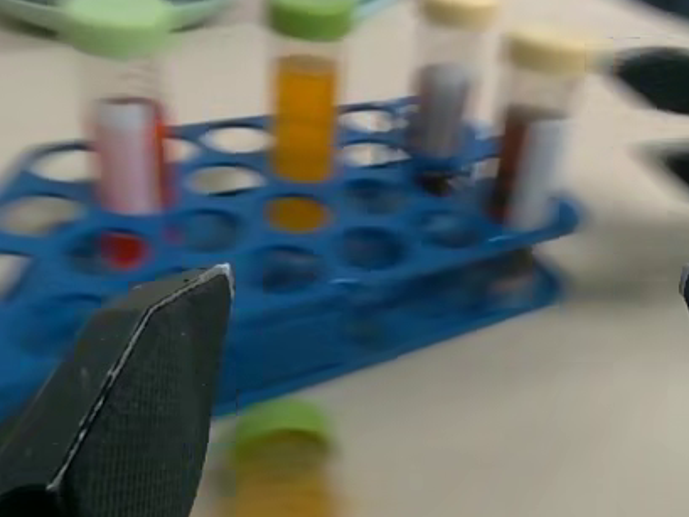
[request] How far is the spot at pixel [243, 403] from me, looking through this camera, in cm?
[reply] 23.8
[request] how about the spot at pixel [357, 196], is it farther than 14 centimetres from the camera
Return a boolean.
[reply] True
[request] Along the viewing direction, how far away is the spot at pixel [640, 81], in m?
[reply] 0.292
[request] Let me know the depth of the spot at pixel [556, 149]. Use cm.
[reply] 24.9
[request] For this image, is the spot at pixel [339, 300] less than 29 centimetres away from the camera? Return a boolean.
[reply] True
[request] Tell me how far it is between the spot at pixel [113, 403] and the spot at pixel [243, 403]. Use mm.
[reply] 176
